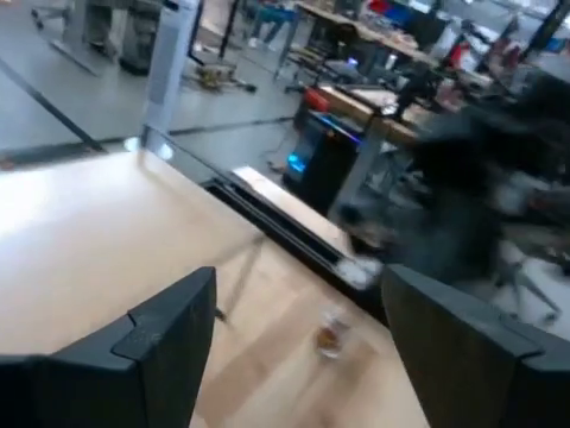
What's the distance to the spot at pixel (73, 45) from the camera position (meters)? A rough figure will do. Answer: 3.55
Where along the depth axis is the spot at pixel (223, 101), counting from the camera (meters)? A rough figure will do. Answer: 3.84
I want to know how far the spot at pixel (320, 391) is from the camera. (Unit: meters) A rough figure will do. Answer: 0.46
